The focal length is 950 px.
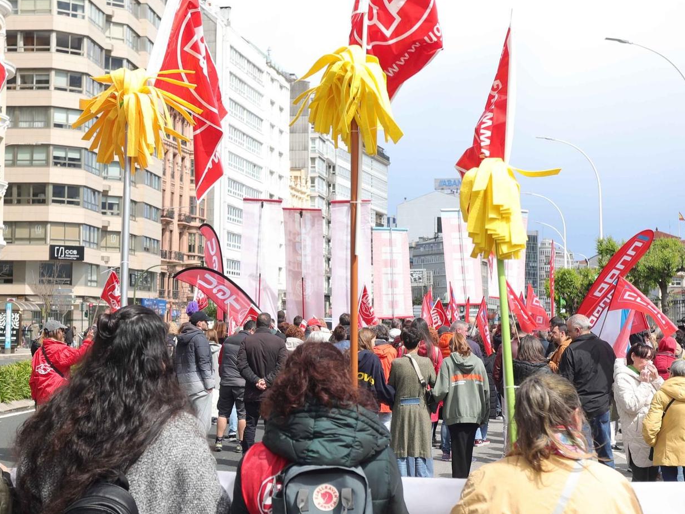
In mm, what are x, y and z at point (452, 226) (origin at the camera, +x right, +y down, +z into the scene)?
(2794, -766, 24183)

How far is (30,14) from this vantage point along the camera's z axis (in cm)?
6761

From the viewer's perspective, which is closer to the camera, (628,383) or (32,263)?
(628,383)

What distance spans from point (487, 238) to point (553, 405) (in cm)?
258

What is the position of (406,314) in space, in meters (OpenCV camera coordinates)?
(1.65, 1.48, 24.53)

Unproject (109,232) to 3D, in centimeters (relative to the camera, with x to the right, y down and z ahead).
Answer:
(-1812, -187, 7396)

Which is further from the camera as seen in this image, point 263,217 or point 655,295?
point 655,295

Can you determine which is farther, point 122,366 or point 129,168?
point 129,168

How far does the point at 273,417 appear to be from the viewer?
318 centimetres

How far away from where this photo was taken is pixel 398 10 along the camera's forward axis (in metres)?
7.41

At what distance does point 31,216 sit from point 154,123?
65.2m

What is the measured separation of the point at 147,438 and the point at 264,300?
52.0 ft

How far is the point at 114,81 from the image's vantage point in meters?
6.44

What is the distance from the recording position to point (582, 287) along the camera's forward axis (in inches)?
2427

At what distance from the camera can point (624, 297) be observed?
43.3 feet

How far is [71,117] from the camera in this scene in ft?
232

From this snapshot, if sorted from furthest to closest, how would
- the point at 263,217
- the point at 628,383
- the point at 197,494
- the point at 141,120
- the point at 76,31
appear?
1. the point at 76,31
2. the point at 263,217
3. the point at 628,383
4. the point at 141,120
5. the point at 197,494

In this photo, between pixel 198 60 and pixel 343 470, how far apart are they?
7514mm

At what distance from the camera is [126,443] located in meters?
3.10

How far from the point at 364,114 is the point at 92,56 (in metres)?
69.2

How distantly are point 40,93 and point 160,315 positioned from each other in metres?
69.1

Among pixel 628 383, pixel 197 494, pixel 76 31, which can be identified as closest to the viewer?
pixel 197 494

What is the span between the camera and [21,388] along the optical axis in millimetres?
19737
